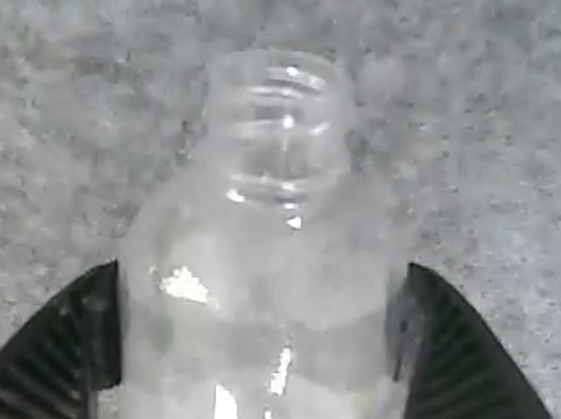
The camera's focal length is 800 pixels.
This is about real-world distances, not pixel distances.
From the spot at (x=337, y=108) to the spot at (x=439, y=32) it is 2.4 centimetres.
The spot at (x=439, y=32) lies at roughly 14.8 centimetres from the camera.
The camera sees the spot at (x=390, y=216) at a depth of 16.4 centimetres.
